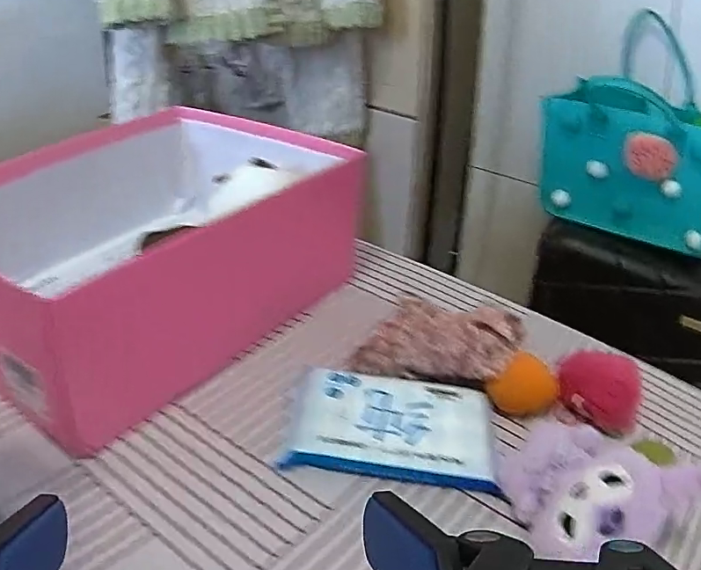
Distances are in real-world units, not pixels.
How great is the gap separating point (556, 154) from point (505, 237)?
1.081 feet

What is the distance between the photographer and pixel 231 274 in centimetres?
40.9

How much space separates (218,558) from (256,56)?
1406 millimetres

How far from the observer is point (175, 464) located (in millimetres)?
354

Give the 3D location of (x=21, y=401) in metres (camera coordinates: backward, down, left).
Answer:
(-0.358, 0.069, 0.198)

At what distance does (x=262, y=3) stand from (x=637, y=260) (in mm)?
768

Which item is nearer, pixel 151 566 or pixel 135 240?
pixel 151 566

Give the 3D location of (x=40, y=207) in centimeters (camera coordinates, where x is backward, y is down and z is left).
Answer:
(-49.0, -6.8, 24.8)

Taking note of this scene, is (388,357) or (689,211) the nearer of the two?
(388,357)

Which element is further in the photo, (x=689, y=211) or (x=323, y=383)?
(x=689, y=211)

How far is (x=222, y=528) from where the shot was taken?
0.318 meters

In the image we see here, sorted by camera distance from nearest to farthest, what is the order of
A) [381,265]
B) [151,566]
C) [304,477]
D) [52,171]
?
[151,566] < [304,477] < [52,171] < [381,265]

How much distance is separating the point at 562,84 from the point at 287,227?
865 millimetres

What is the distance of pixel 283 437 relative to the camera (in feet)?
1.255

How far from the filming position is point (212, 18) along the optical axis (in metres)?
1.076

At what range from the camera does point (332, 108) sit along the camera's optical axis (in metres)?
1.433

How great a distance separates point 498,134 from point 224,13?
0.548m

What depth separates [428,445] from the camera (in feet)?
1.220

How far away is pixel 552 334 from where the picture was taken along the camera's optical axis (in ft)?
1.670

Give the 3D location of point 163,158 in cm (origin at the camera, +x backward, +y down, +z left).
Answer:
(-59.4, -12.1, 17.2)

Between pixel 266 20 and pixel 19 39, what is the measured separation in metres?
0.738

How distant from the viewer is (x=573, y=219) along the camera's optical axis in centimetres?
102.6

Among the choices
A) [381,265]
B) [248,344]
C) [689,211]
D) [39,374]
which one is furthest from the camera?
[689,211]
